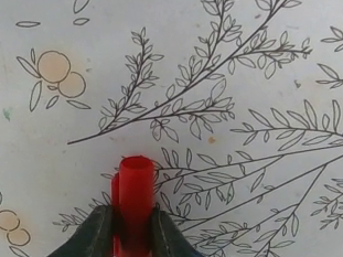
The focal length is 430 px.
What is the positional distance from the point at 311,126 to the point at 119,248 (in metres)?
0.074

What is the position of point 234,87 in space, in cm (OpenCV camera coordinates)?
(1.8, -1.2, 13.1)

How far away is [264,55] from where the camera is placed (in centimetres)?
12.8

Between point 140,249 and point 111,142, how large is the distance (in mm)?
37

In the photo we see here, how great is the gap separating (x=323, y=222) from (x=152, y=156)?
0.206 ft

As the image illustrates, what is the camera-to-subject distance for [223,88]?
0.432 ft

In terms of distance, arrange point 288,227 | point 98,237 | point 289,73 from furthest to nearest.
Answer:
point 288,227 → point 289,73 → point 98,237

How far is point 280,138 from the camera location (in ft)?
0.451

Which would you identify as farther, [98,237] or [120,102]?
[120,102]

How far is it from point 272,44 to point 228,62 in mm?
13

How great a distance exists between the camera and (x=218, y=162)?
5.55 inches

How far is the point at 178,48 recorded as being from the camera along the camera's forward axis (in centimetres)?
12.7

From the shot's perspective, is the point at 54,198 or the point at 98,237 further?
the point at 54,198

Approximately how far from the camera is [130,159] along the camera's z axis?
137 mm

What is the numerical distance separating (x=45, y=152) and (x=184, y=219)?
0.053 metres

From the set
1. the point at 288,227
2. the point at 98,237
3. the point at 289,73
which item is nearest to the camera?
the point at 98,237

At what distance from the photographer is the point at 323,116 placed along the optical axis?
0.135m

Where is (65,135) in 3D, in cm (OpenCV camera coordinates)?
(-3.4, 0.2, 13.8)

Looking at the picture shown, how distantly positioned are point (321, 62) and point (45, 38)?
8.0 cm

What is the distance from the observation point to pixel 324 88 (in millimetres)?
131

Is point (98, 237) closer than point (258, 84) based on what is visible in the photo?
Yes

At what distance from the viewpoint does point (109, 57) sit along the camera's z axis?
0.421ft

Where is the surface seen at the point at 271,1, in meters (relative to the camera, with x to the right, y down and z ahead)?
(0.027, -0.034, 0.122)
